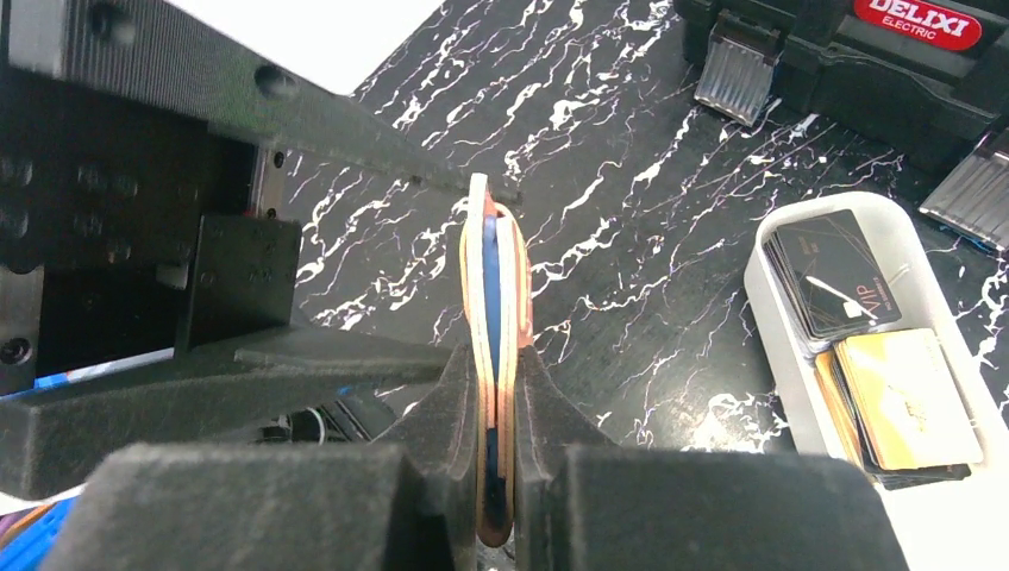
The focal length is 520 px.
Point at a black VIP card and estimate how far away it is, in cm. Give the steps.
Position in the image: (828, 262)
Opposite edges: (806, 219), (858, 328)
Apparent size = √((858 - 806)² + (328 - 219)²) = 121 px
Actual size ≈ 8.7 cm
Depth = focal length × actual size / apparent size = 520 × 8.7 / 121 = 37.4 cm
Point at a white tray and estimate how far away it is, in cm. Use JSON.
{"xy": [947, 514], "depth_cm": 35.3}
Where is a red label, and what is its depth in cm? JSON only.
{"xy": [940, 32], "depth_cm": 34.2}
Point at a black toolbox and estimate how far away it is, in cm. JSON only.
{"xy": [891, 66], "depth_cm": 37.2}
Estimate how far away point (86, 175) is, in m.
0.11
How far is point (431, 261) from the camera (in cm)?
54.5
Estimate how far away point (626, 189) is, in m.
0.52
